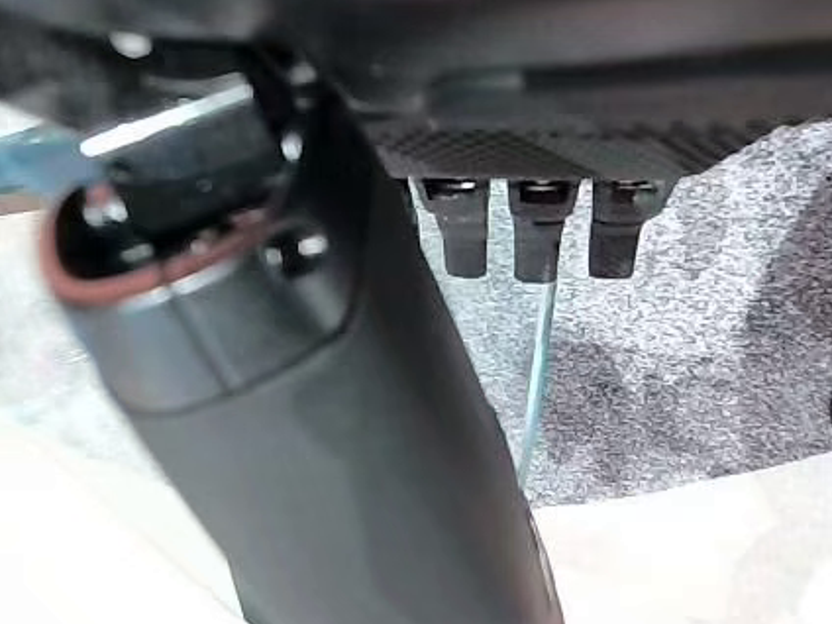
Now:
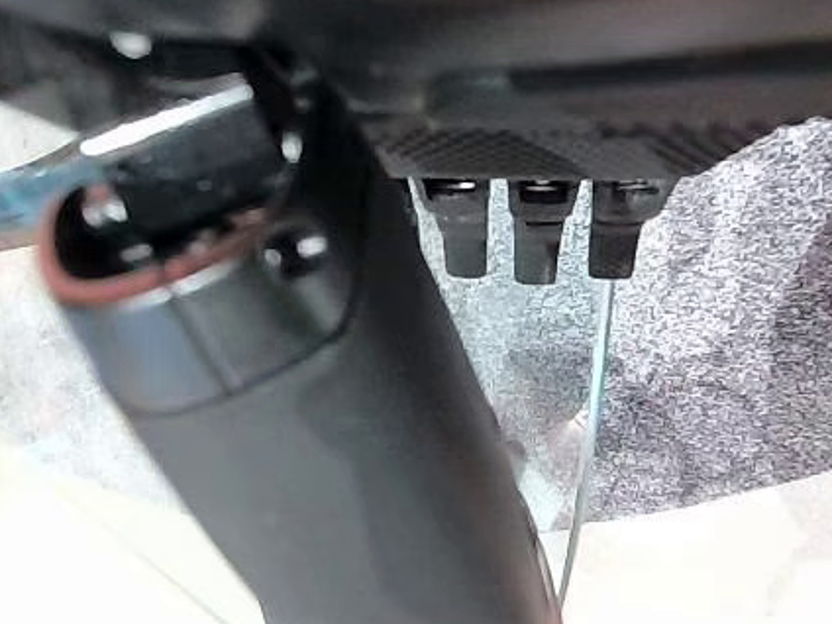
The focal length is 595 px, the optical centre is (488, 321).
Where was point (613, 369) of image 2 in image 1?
[589, 356]
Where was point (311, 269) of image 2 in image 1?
on the gripper
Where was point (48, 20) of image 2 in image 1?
on the gripper
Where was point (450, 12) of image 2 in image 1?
on the gripper
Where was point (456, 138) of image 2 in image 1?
on the gripper
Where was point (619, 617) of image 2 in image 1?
[587, 598]
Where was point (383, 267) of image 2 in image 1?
on the gripper
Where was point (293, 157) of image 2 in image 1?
on the gripper
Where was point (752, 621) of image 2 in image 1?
[714, 605]
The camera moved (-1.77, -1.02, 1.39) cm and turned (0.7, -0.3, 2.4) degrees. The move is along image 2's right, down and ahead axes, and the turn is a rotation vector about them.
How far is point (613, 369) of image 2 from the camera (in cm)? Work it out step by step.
In image 1: (589, 356)
Lens distortion: small
With the camera's turn undone = (589, 356) rotated by (-0.7, 0.3, -2.4) degrees = (594, 359)
Parallax in x = 594 - 613 = -19 px
Pixels from centre = 594 - 488 = 106 px
Depth = (focal length · move right - pixels from centre · move ahead) / parallax = (595 · (-1.77) - 106 · 1.39) / (-19) = (-1053.15 - 147.34) / (-19) = -1200.49 / (-19) = 63.2 cm
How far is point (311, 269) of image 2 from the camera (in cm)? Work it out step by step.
In image 1: it moves with the camera, so can't triangulate
Depth ≈ 5.8 cm
